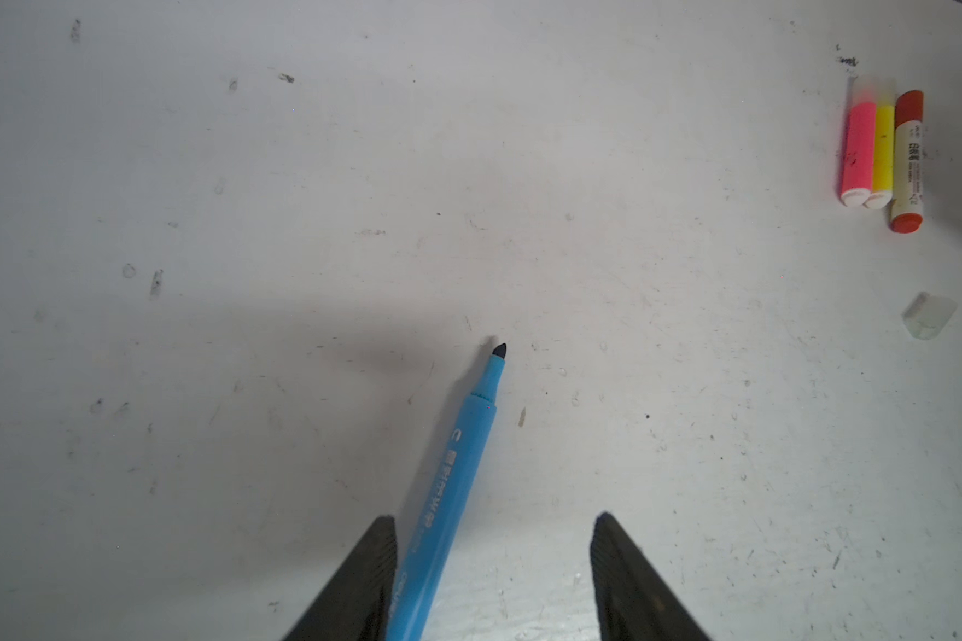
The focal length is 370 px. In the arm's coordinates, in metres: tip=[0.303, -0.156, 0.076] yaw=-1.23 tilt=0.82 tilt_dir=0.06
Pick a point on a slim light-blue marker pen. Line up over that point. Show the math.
Slim light-blue marker pen: pixel (453, 482)
Going straight down, the gripper lands at: (454, 502)
Gap right in the picture ≈ -0.001 m
Gap up in the picture ≈ 0.007 m
Picture right, in the arm's axes = (cos(yaw), sin(yaw)) = (cos(-1.23), sin(-1.23)) = (0.334, -0.942)
Picture up, in the arm's axes = (-sin(yaw), cos(yaw)) = (0.942, 0.334)
Move = gap right × picture right + gap up × picture up = -0.001 × (0.334, -0.942) + 0.007 × (0.942, 0.334) = (0.006, 0.003) m
New position = tip + move = (0.303, -0.156) + (0.006, 0.003) = (0.309, -0.153) m
Distance to move = √(0.006² + 0.003²) = 0.007 m
Lined up before the move (within 0.02 m)? 0.007 < 0.02, so yes
